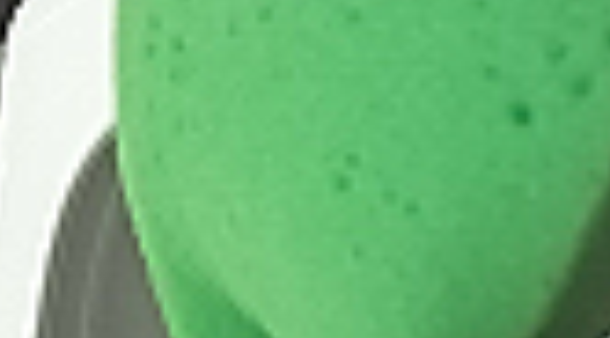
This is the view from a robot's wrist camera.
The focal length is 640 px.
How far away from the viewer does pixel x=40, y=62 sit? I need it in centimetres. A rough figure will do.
Somewhere near 31 cm.
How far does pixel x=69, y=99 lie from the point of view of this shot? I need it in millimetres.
293 mm, roughly.
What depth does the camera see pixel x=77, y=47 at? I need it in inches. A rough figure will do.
About 11 in from the camera.
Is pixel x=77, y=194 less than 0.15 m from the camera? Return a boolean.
false
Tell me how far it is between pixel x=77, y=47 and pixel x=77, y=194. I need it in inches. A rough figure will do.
Estimated: 3 in.
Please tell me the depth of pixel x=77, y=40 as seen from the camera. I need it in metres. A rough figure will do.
The camera is 0.29 m from pixel x=77, y=40.
